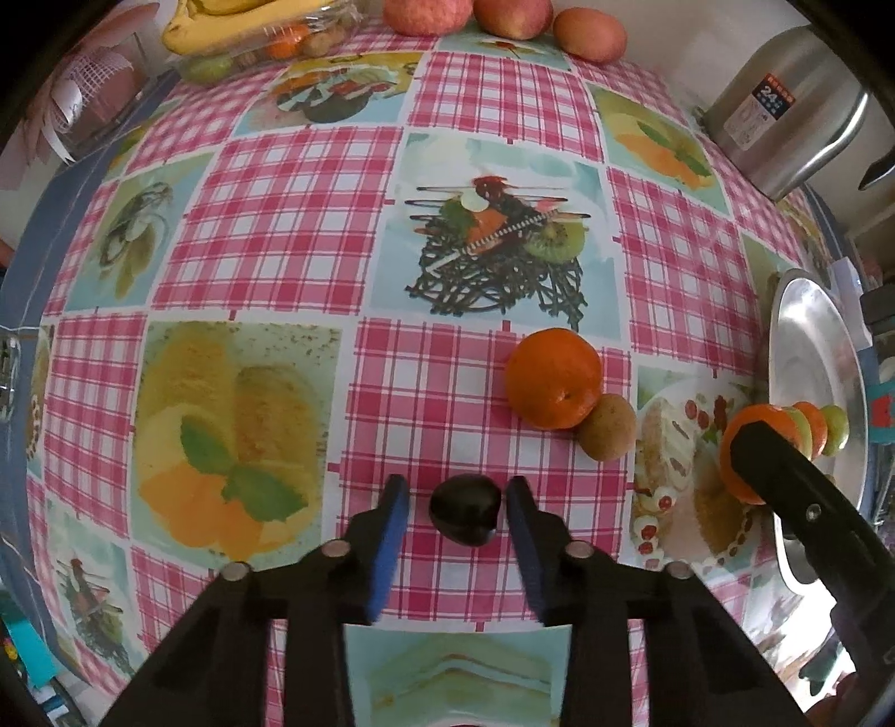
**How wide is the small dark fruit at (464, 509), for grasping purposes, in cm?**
About 2.5 cm, judging by the image.

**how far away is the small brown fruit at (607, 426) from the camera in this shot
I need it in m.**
Roughly 0.119 m from the viewpoint.

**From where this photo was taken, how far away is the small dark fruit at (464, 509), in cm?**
That's 11.2 cm.

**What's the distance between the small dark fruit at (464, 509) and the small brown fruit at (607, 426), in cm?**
Estimated: 6.0 cm.

